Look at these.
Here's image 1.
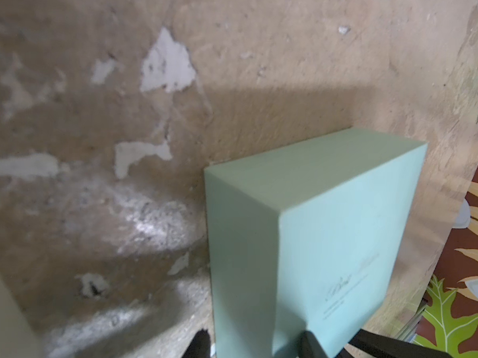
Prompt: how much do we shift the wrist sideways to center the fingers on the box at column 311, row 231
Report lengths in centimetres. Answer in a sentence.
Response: To be in line with the box at column 311, row 231, the fingertips should slide 1.6 cm to the right.

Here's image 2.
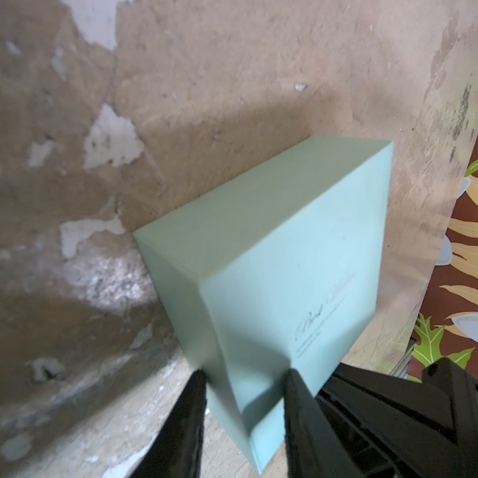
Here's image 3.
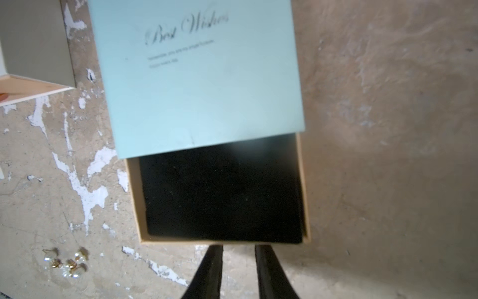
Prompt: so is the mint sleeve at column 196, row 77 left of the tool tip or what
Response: Yes

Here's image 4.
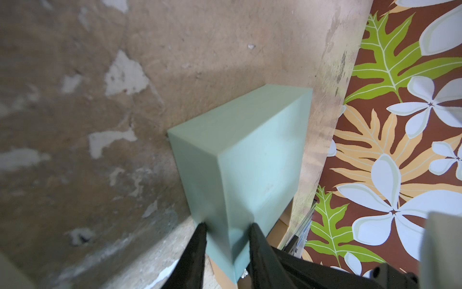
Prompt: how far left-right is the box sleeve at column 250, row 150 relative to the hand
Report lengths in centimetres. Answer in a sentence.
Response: The horizontal offset in the image from the tool tip to the box sleeve at column 250, row 150 is 0.9 cm to the right.

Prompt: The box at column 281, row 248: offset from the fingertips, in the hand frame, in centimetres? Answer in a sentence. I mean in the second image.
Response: The hand-frame displacement from the fingertips to the box at column 281, row 248 is 0.9 cm to the right, 5.3 cm up and 0.0 cm back.

